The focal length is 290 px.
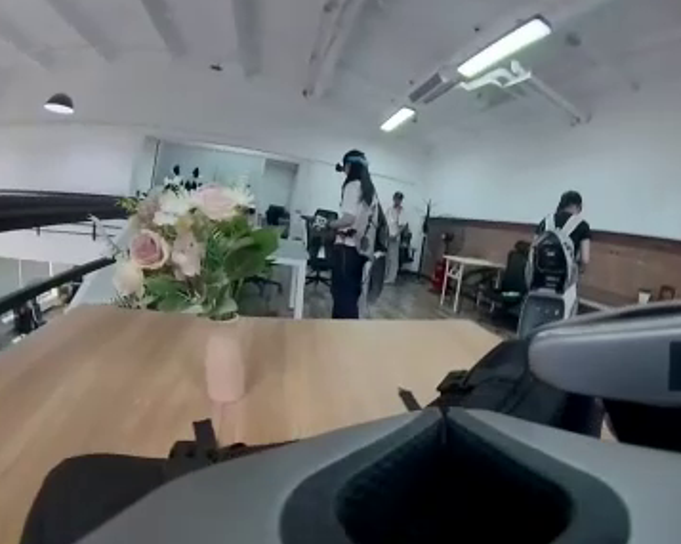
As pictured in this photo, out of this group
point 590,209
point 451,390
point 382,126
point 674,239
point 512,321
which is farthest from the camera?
point 382,126

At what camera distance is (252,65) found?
471.8cm

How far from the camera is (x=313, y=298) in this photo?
12.598 feet

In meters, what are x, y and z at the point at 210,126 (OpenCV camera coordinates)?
(-2.592, -2.688, 5.307)

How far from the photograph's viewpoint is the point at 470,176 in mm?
4396

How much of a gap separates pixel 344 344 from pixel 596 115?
377.6cm

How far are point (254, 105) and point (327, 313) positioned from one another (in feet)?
14.87

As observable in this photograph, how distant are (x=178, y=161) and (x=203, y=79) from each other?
63.50 inches

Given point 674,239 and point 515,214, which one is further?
point 515,214

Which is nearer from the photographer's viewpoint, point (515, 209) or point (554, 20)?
point (554, 20)

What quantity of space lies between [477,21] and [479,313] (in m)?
3.60

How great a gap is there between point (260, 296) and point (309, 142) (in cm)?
362.8

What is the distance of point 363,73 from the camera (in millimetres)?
4205

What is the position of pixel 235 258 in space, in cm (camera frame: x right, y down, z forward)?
(-13.9, -1.7, 39.3)

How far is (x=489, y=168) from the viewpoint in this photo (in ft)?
13.01

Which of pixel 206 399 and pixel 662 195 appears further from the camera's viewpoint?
pixel 662 195

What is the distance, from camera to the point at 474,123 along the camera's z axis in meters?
4.18

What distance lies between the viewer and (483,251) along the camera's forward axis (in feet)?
13.26

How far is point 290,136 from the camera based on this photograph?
568.6cm

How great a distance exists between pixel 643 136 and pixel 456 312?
124.72 inches

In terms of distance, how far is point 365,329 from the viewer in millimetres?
797

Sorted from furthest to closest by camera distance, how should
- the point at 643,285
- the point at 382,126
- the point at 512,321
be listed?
1. the point at 382,126
2. the point at 512,321
3. the point at 643,285

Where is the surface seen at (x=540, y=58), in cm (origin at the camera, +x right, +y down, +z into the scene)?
(198.5, -241.2, 217.1)
